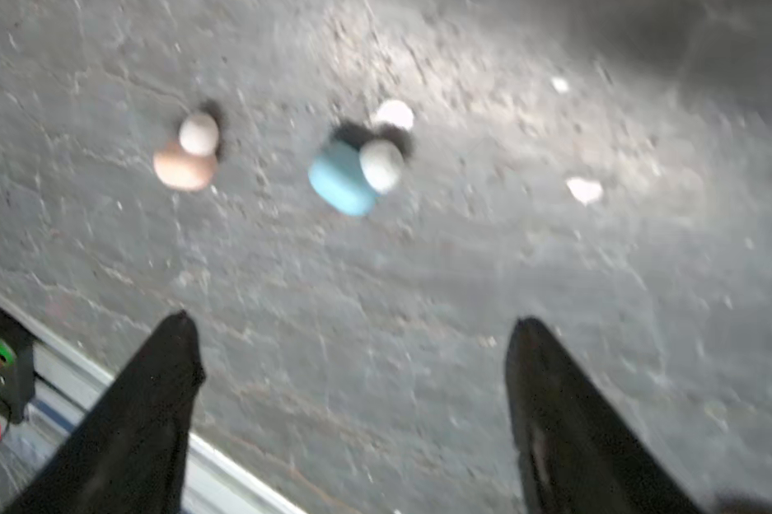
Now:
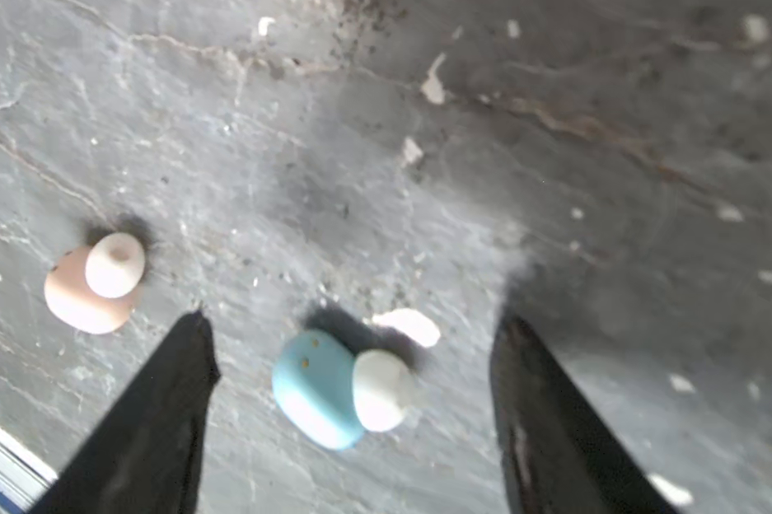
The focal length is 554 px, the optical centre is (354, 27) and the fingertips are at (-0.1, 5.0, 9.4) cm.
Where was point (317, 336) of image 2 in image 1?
[335, 144]
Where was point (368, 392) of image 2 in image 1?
[372, 167]
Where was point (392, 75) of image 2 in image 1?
out of view
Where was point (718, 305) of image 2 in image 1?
[557, 10]
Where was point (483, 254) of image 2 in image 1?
[421, 33]
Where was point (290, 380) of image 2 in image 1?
[319, 168]
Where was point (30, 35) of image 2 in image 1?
out of view
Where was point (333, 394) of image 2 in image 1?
[351, 174]
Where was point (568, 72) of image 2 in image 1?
out of view
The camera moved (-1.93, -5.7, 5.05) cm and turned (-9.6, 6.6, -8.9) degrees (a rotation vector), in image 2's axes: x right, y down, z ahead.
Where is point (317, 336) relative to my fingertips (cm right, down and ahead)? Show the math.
Same point in image 1: (335, 144)
Lens distortion: small
With the camera's turn undone = (335, 144) rotated by (9.6, -6.6, 8.9) degrees = (261, 41)
Parallax in y = 41 - 336 = -295 px
Pixels from centre = 41 - 27 = 14 px
Depth = (focal length × move down - pixels from centre × move ahead) / parallax = (554 × (-5.7) - 14 × 5.05) / (-295) = (-3157.8 - 70.7) / (-295) = -3228.5 / (-295) = 10.9 cm
Right of the camera ≈ -0.7 cm
Down from the camera ≈ 5.7 cm
From the fingertips = (right, down, depth) - fingertips = (-0.7, 5.7, 10.9) - (-0.1, 5.0, 9.4) = (-0.6, 0.7, 1.5) cm
Would the fingertips close on that exact spot? maybe
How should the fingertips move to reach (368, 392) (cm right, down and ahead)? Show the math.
Same point in image 1: (372, 167)
Lens distortion: small
With the camera's turn undone = (372, 167) rotated by (9.6, -6.6, 8.9) degrees = (294, 68)
Parallax in y = 68 - 392 = -324 px
Pixels from centre = 68 - 27 = 41 px
Depth = (focal length × move down - pixels from centre × move ahead) / parallax = (554 × (-5.7) - 41 × 5.05) / (-324) = (-3157.8 - 207.05) / (-324) = -3364.85 / (-324) = 10.4 cm
Right of the camera ≈ 0.3 cm
Down from the camera ≈ 6.4 cm
From the fingertips = (right, down, depth) - fingertips = (0.3, 6.4, 10.4) - (-0.1, 5.0, 9.4) = (0.4, 1.4, 1.0) cm
Would the fingertips close on that exact spot? maybe
